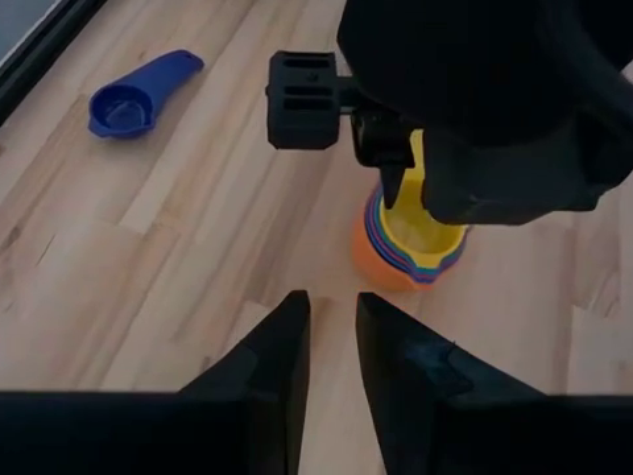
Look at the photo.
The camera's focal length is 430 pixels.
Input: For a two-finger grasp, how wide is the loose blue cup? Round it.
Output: roughly 5 cm
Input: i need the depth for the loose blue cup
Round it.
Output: roughly 38 cm
